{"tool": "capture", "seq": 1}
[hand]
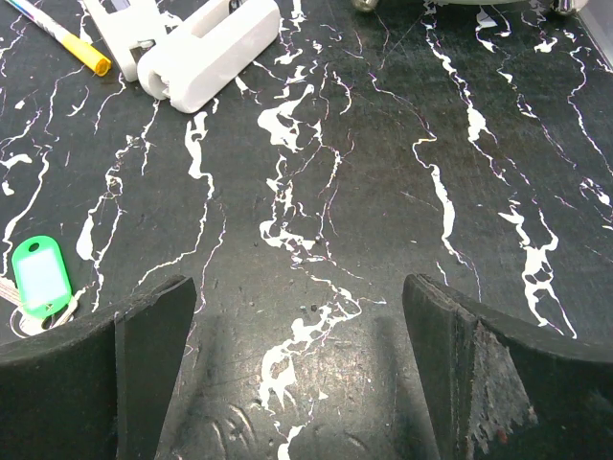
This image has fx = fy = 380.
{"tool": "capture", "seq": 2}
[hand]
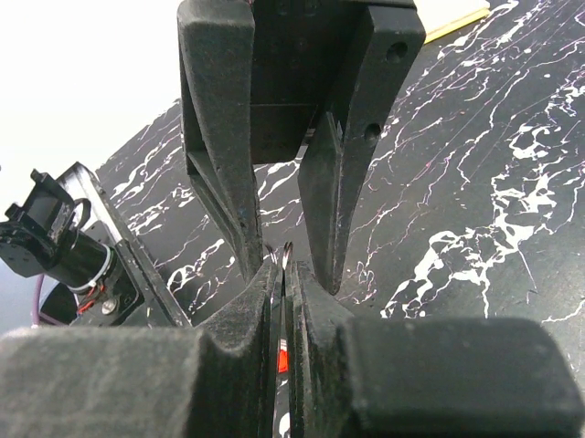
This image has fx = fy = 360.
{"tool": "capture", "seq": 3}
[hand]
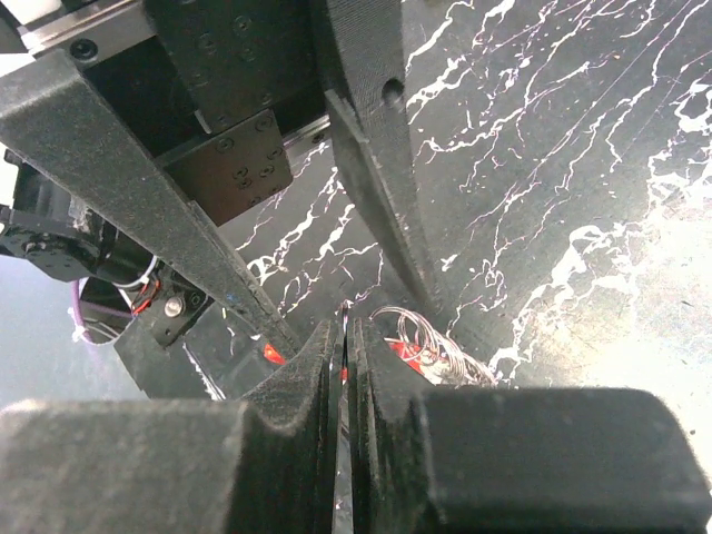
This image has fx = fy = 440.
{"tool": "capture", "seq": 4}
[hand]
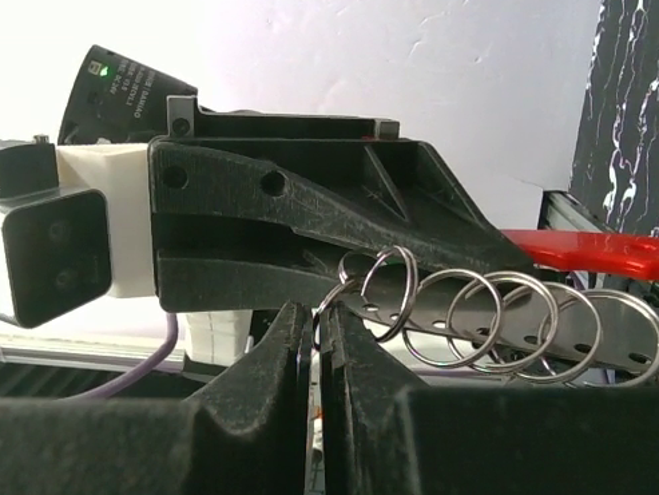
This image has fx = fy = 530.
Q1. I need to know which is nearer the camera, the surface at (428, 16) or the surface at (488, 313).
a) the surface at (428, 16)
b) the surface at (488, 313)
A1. b

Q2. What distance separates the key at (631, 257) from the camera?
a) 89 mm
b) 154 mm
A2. b

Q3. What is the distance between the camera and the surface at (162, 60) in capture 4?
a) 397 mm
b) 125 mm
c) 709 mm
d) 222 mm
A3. c

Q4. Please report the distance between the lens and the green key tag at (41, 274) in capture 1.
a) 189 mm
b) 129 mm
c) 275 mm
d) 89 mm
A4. a

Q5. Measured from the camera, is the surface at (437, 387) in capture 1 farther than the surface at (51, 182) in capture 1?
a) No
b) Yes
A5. a

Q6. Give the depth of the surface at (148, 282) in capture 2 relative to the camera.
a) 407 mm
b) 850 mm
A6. a

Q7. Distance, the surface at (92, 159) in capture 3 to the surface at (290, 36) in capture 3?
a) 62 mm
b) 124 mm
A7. a

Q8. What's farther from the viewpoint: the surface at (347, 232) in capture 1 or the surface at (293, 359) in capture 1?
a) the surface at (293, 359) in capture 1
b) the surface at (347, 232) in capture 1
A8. b

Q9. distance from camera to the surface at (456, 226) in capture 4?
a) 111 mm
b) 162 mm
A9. b

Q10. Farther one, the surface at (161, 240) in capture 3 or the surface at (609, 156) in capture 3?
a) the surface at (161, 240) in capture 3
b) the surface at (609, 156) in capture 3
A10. b

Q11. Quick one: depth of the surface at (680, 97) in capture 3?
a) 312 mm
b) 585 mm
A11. a

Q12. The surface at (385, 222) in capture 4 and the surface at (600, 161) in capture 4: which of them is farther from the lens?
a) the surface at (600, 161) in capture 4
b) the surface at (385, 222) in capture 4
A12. a

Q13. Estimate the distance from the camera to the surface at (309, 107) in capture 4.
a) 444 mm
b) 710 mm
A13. b

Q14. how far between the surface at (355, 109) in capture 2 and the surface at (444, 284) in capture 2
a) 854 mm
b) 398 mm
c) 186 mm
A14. c

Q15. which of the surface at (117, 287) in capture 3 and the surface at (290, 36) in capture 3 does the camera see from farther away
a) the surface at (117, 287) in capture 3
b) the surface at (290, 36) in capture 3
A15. a

